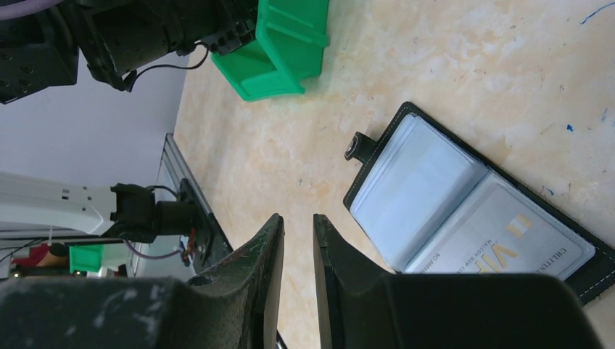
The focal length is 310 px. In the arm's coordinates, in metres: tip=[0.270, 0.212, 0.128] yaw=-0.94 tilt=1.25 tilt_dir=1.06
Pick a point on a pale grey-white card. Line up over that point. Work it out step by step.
Pale grey-white card: at (507, 240)
Spot straight below the gripper: (419, 224)
Gap right in the image ≈ 0.053 m
Gap up in the image ≈ -0.010 m
Image right, in the arm's axes = (cos(yaw), sin(yaw)) = (cos(-0.94), sin(-0.94)) = (0.590, -0.808)
Image up, in the arm's axes = (-sin(yaw), cos(yaw)) = (0.808, 0.590)
Move = gap right × image right + gap up × image up = 0.053 × (0.590, -0.808) + (-0.010) × (0.808, 0.590) = (0.023, -0.049) m
New position = tip + move = (0.270, 0.212) + (0.023, -0.049) = (0.293, 0.163) m
Distance to move = √(0.023² + (-0.049)²) = 0.054 m
Lined up to begin with (within 0.02 m)? 0.054 ≥ 0.02, so no
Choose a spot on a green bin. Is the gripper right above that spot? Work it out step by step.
Green bin: at (278, 44)
Spot straight below the gripper: (419, 224)
Gap right in the image ≈ -0.098 m
Gap up in the image ≈ 0.162 m
Image right, in the arm's axes = (cos(yaw), sin(yaw)) = (cos(-0.94), sin(-0.94)) = (0.590, -0.808)
Image up, in the arm's axes = (-sin(yaw), cos(yaw)) = (0.808, 0.590)
Move = gap right × image right + gap up × image up = -0.098 × (0.590, -0.808) + 0.162 × (0.808, 0.590) = (0.073, 0.175) m
New position = tip + move = (0.270, 0.212) + (0.073, 0.175) = (0.343, 0.387) m
Distance to move = √(0.073² + 0.175²) = 0.190 m
Lined up (within 0.02 m)? 0.190 ≥ 0.02, so no
